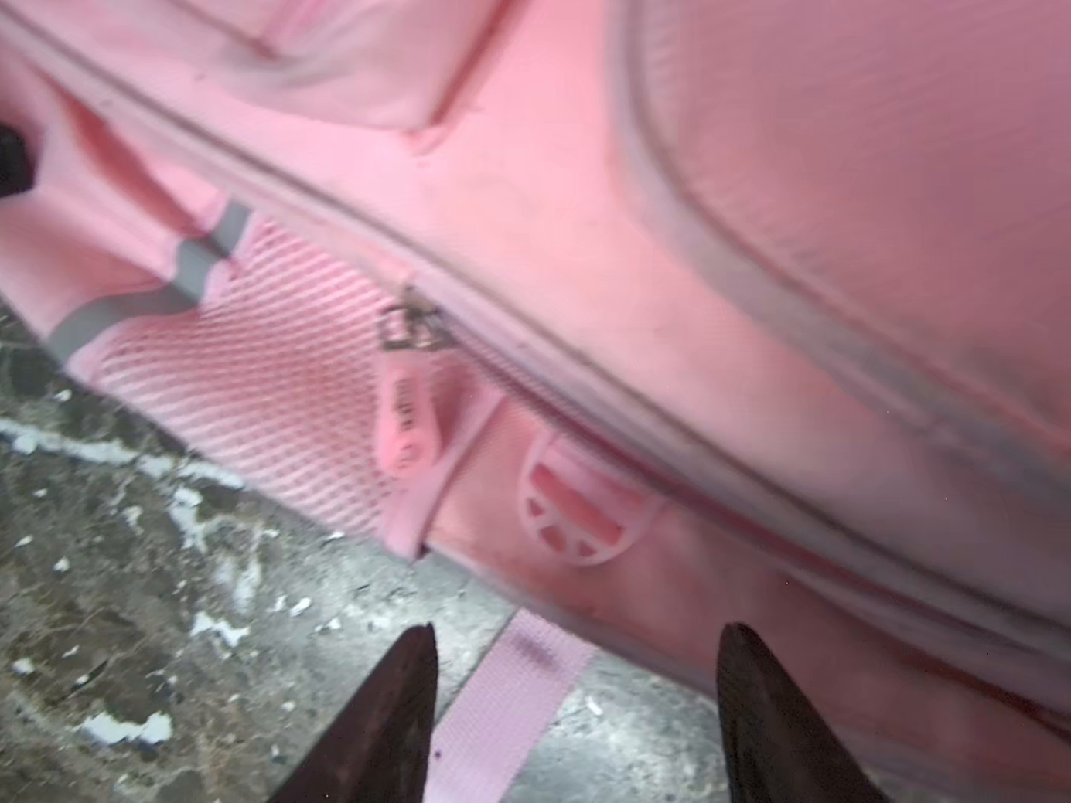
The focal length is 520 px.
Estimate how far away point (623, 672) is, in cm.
15.7
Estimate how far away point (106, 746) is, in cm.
17.2
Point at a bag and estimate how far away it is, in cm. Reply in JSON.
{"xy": [714, 250], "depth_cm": 7.1}
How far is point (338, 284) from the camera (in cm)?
12.8
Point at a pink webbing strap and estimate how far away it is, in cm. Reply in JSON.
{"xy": [509, 701], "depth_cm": 16.0}
